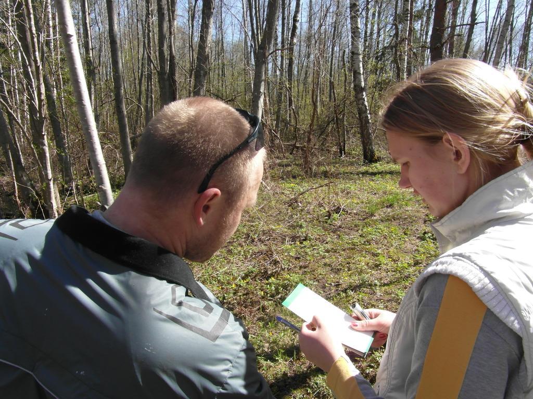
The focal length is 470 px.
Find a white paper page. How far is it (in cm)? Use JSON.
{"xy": [329, 316], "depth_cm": 83.8}
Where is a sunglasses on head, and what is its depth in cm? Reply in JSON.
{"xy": [246, 141], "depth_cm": 69.1}
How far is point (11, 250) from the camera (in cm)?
58.3
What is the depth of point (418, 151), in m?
0.644
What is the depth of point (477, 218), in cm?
59.2
